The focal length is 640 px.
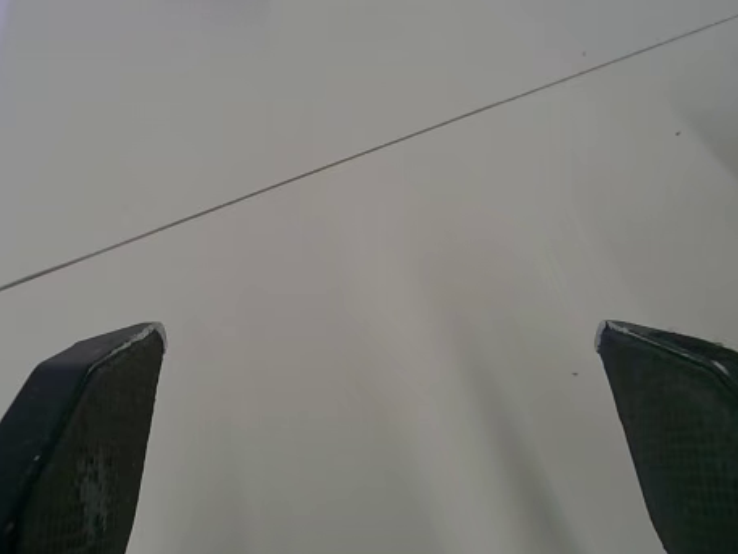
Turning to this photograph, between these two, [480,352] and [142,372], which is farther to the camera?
[480,352]

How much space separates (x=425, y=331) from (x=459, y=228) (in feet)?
0.14

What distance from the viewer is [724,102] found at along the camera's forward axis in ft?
0.79

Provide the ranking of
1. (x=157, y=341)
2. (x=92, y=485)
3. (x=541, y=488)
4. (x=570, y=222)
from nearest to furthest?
(x=92, y=485), (x=157, y=341), (x=541, y=488), (x=570, y=222)

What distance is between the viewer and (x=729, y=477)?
0.07m

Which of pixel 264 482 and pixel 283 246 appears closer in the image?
pixel 264 482

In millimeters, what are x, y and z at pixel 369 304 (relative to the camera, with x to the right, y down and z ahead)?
(0, 9, 218)

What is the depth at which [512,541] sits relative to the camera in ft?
0.52

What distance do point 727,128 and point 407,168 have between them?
0.11 metres

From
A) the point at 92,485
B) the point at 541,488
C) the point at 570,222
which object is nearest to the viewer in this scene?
the point at 92,485

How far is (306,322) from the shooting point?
218 mm

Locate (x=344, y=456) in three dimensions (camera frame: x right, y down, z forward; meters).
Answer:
(-0.007, 0.052, 0.184)

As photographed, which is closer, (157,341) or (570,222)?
(157,341)

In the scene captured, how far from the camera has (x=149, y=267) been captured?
25.7 cm

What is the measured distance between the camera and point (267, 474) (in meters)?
0.18

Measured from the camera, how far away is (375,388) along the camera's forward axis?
197 millimetres

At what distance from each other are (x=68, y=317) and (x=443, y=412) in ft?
0.52

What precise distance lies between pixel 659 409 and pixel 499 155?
0.17 m

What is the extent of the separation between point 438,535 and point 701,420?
4.12 inches

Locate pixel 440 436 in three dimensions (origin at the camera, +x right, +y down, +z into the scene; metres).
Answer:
(0.020, 0.046, 0.183)

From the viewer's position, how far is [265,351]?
214 millimetres

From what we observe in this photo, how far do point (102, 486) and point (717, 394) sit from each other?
0.07 m

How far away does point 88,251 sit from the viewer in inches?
10.75
